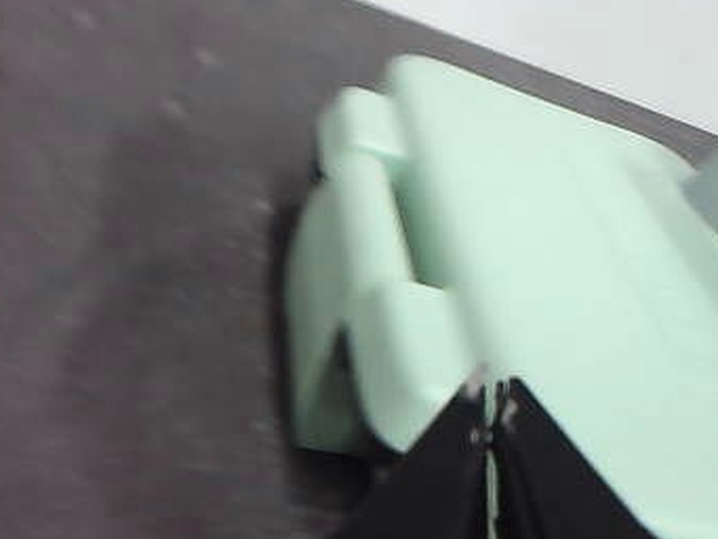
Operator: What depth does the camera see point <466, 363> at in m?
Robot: 0.262 metres
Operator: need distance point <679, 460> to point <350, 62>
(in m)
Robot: 0.421 metres
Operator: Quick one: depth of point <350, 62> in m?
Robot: 0.618 metres
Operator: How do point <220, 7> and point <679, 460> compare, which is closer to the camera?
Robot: Point <679, 460>
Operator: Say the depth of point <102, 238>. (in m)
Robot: 0.373 metres
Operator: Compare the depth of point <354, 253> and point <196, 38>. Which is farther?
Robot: Point <196, 38>
